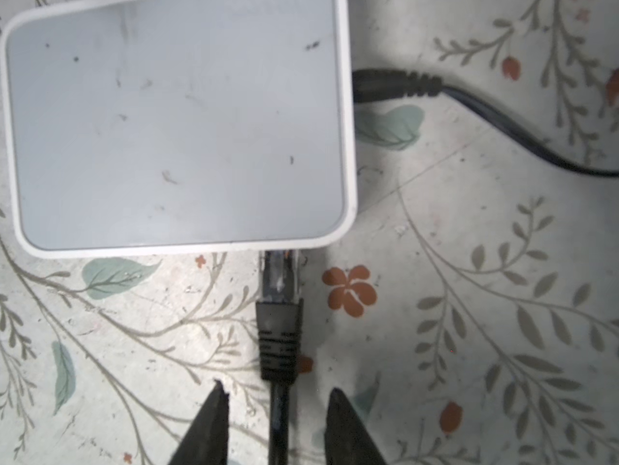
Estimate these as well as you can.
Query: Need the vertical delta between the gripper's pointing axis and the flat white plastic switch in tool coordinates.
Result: Up 73 millimetres
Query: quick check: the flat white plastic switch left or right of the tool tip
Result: Left
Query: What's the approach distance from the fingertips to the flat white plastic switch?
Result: 32 millimetres
